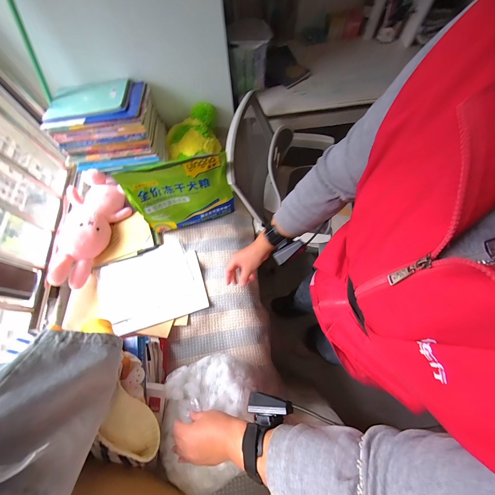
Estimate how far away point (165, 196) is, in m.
0.679
